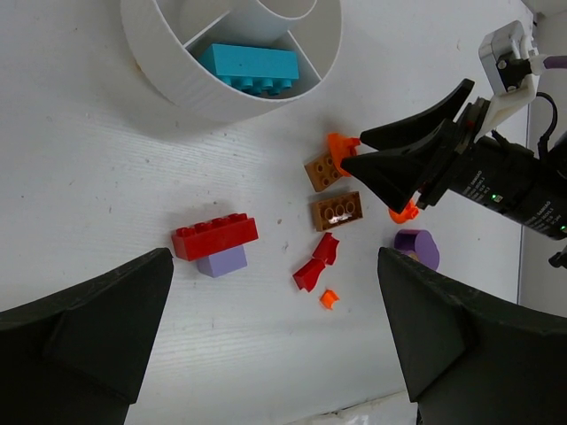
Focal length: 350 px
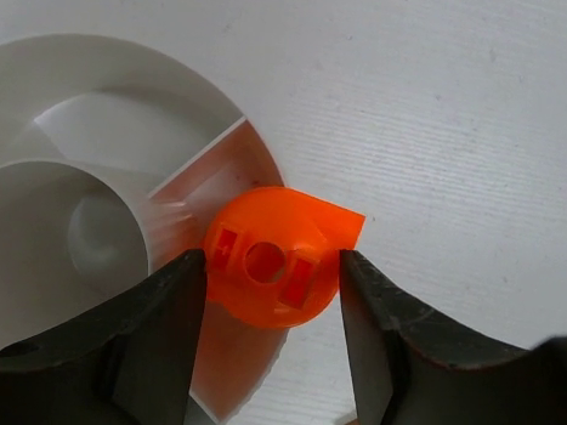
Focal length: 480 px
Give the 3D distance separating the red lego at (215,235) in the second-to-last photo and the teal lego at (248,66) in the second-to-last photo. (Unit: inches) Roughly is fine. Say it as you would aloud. Five inches.
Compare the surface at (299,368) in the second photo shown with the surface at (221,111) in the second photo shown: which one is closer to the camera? The surface at (221,111) in the second photo shown.
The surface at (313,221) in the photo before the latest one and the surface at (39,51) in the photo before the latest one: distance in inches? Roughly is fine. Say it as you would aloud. Eleven inches.
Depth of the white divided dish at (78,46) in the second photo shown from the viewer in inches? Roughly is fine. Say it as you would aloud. Six inches.
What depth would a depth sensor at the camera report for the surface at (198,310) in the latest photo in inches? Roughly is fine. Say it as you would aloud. Six inches.
